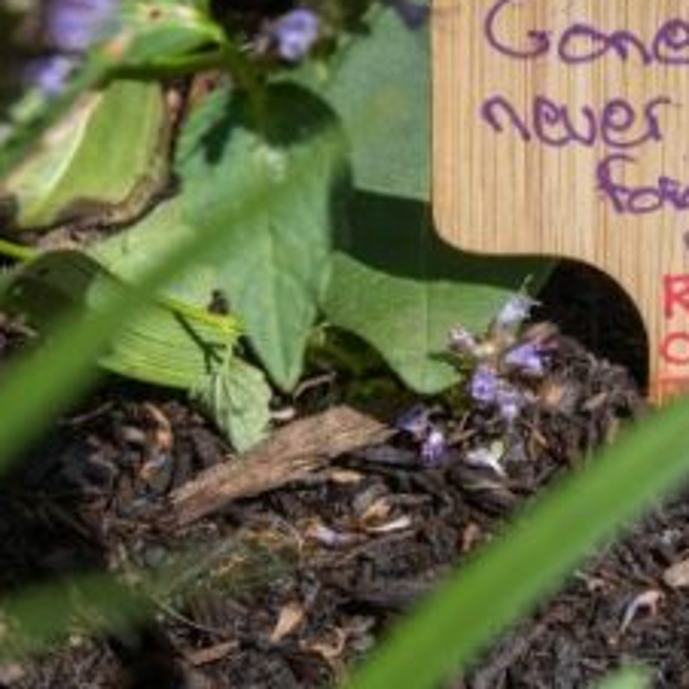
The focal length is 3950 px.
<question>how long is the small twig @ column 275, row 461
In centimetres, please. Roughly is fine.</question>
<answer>3</answer>
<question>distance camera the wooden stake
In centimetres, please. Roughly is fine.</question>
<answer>48</answer>
